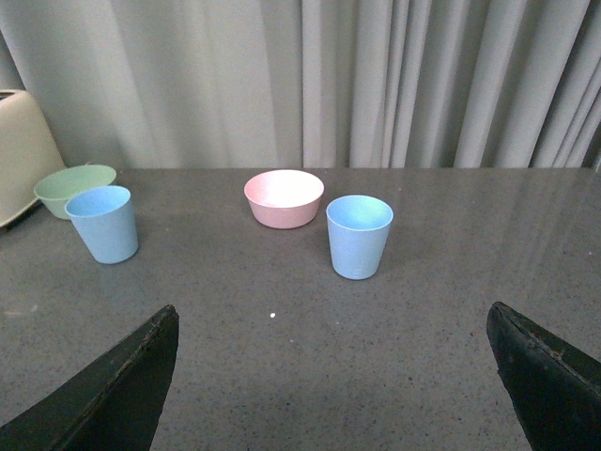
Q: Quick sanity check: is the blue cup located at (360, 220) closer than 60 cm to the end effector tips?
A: yes
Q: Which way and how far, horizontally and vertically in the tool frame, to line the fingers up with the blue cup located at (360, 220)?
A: right: 6.6 cm, down: 15.9 cm
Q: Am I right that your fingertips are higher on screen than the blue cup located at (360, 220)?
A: no
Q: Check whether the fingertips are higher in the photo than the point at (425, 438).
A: yes
